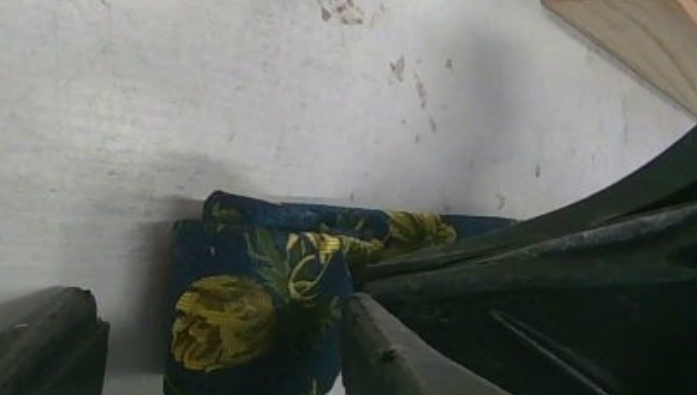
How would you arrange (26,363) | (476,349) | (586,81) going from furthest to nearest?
(586,81) > (476,349) > (26,363)

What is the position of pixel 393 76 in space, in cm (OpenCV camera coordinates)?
(1.3, -3.7, 23.6)

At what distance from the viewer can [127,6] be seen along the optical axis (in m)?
0.15

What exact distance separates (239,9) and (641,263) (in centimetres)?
11.1

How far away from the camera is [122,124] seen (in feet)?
0.50

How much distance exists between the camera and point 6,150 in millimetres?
130

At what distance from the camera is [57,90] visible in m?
0.14

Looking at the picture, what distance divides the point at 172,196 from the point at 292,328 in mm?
40

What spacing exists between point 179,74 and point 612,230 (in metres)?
0.11

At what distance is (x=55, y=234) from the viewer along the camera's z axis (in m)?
0.14

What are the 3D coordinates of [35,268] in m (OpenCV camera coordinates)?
(-0.061, 0.014, 0.137)

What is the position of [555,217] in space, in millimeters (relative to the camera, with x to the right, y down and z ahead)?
(54, 5, 208)

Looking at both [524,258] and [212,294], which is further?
[524,258]

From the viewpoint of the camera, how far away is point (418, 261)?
0.647 feet

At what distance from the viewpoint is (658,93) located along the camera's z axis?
479 millimetres

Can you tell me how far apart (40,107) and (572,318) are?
0.13m

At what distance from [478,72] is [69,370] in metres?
0.21

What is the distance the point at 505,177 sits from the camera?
12.29 inches

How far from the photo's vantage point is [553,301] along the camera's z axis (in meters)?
0.18

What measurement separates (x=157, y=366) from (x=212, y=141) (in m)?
0.05

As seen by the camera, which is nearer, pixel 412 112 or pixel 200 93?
pixel 200 93

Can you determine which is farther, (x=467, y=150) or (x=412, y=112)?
(x=467, y=150)

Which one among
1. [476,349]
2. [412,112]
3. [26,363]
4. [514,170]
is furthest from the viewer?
[514,170]
